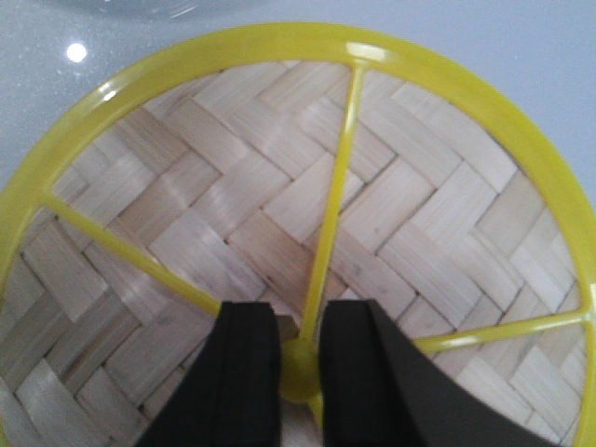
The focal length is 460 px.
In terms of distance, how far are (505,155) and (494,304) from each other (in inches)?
1.95

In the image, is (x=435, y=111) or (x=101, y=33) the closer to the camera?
(x=435, y=111)

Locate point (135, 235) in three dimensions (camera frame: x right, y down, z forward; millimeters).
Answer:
(-49, 7, 141)

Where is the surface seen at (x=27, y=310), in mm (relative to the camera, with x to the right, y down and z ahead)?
(-83, 30, 144)

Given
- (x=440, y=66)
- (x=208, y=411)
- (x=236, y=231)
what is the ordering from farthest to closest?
(x=440, y=66) > (x=236, y=231) > (x=208, y=411)

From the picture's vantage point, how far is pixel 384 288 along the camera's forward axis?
137mm

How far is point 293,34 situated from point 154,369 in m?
0.116

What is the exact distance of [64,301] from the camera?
14.2 cm

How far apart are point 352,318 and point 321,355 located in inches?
0.44

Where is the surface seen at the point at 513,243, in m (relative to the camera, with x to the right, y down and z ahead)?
(0.071, 0.010, 0.149)

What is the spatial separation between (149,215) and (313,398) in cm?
7.2

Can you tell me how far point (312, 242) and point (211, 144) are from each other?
0.147 ft

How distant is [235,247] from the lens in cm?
13.7

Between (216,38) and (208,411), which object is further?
(216,38)

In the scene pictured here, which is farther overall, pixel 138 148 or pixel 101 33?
pixel 101 33

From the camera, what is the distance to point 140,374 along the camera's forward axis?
13.4 centimetres

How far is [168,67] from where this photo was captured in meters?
0.155

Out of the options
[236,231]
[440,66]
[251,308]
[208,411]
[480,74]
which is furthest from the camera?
[480,74]

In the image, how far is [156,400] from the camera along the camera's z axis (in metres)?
0.133

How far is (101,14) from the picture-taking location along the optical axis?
0.177m

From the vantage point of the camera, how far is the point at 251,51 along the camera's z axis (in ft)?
0.511

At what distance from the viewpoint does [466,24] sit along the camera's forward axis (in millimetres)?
183
